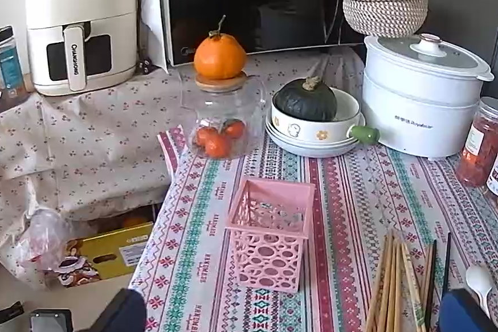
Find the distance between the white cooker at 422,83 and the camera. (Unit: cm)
49.6 centimeters.
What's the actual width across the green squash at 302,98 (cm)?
Somewhere near 10.0 centimeters.
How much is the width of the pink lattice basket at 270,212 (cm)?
Around 7.3 centimeters, I'd say.
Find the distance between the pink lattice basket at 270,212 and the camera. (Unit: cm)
That's 38.5 centimeters.
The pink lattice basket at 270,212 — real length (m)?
I'd say 0.116 meters.
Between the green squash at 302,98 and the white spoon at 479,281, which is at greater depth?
My answer is the green squash.
